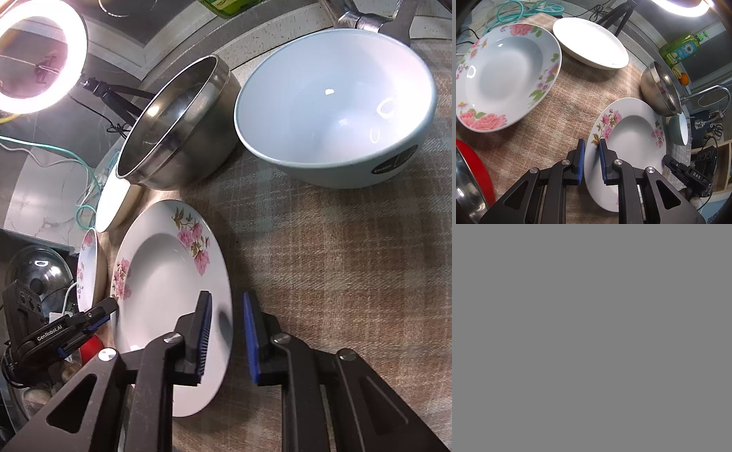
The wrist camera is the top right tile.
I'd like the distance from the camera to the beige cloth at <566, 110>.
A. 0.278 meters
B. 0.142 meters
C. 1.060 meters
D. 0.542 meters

B. 0.142 meters

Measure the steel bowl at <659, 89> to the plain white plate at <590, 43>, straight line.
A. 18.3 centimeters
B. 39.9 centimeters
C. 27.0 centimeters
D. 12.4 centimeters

A. 18.3 centimeters

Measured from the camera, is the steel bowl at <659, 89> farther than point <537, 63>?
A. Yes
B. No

A. Yes

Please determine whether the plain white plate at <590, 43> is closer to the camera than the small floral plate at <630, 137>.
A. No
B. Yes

A. No

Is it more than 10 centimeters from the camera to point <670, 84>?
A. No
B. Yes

B. Yes

